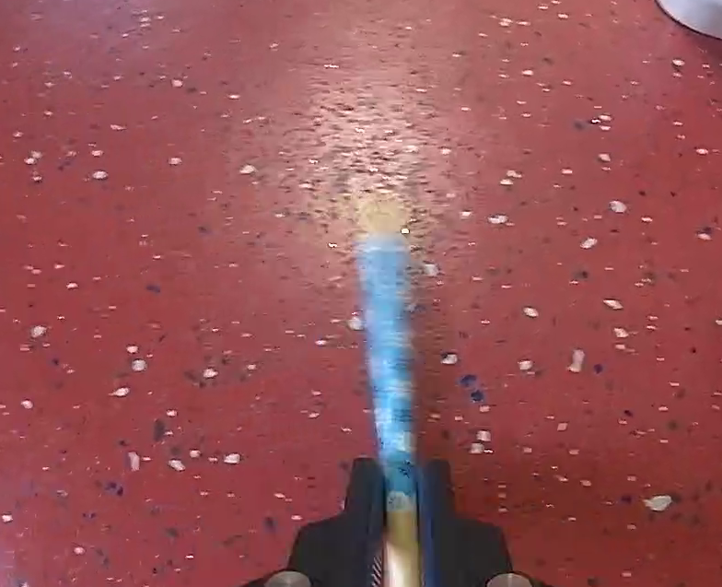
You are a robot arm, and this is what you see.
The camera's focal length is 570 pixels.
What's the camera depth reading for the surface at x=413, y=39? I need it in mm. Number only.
194
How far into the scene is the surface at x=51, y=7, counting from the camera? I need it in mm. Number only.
226
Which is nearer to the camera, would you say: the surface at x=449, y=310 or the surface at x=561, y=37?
surface at x=449, y=310
